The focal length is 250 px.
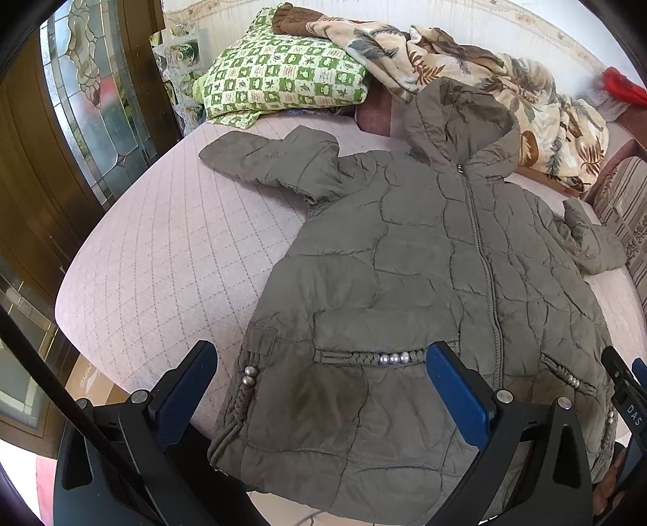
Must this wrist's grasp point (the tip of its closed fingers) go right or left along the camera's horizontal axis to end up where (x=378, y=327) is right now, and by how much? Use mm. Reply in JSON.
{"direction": "right", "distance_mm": 51}

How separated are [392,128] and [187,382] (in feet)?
2.289

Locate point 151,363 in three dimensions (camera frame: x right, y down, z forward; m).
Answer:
(-0.201, 0.109, 0.229)

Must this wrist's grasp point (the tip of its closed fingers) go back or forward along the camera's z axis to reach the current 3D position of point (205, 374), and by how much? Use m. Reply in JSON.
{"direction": "back", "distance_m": 0.038}

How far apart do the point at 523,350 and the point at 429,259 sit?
0.157 m

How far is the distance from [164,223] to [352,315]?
1.186ft

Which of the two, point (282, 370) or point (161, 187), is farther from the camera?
point (161, 187)

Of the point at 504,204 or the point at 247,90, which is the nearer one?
the point at 504,204

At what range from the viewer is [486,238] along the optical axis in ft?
1.030

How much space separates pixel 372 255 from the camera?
27.5cm

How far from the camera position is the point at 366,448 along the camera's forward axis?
165mm

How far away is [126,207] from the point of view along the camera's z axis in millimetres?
425

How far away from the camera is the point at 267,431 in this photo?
169 mm

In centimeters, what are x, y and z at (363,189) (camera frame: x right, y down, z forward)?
(6.3, -12.4, 36.4)

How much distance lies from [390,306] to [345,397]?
0.314 ft

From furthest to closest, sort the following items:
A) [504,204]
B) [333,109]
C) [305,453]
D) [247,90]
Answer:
[333,109], [247,90], [504,204], [305,453]

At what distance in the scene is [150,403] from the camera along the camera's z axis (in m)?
0.059

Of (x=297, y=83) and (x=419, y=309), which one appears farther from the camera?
(x=297, y=83)

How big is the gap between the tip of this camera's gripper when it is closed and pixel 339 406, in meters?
0.094

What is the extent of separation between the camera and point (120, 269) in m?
0.311

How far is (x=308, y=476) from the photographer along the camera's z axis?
0.496ft

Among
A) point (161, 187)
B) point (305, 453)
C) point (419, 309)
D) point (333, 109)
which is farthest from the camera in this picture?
point (333, 109)

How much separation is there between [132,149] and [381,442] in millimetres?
1165

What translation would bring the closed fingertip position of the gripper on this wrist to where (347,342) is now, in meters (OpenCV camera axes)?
(0.023, 0.028, 0.081)

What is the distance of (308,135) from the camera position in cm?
38.7

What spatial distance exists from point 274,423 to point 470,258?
29.2 cm

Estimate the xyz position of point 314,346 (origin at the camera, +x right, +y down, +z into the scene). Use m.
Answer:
(-0.007, 0.068, 0.217)
